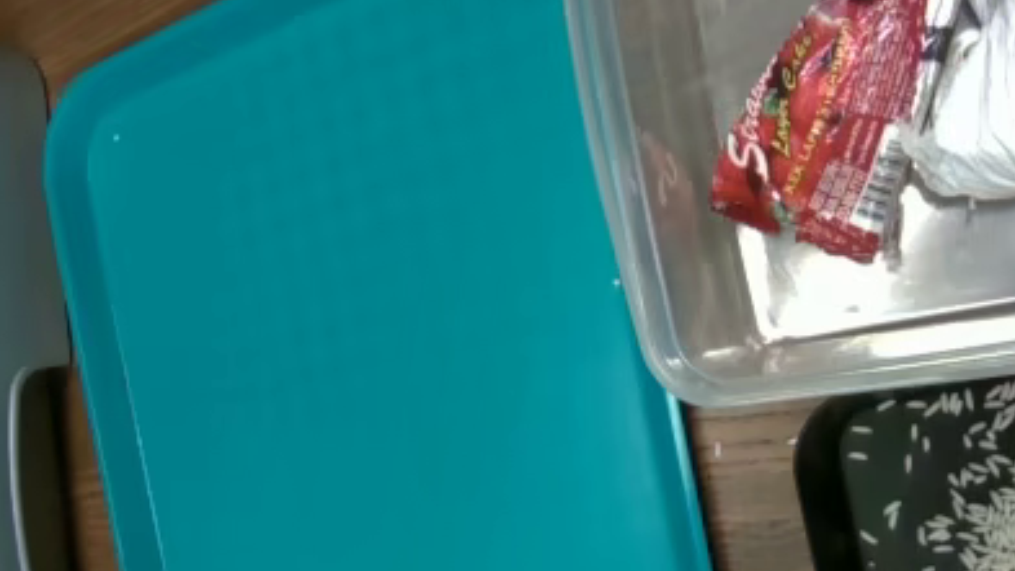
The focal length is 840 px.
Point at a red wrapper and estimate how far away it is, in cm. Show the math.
Position in the image: (809, 174)
Endpoints: (778, 57), (915, 103)
Size in the image = sqrt((915 - 778)^2 + (103 - 57)^2) = 145 px
Physical size ≈ 4.5 cm
Distance from the camera = focal length * physical size / size in the image = 840 * 4.5 / 145 = 26.1 cm
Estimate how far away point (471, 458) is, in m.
0.357
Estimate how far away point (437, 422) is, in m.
0.362
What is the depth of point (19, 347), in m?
0.429
